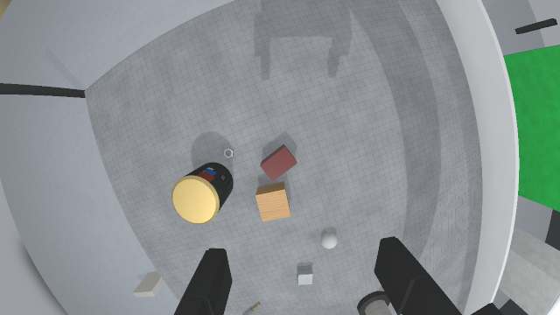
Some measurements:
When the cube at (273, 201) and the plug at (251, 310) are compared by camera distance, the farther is the plug.
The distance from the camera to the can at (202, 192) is 27.7cm.
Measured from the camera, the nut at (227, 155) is 37.4cm away.
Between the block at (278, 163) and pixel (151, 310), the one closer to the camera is the block at (278, 163).
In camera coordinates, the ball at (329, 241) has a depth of 37.8cm.
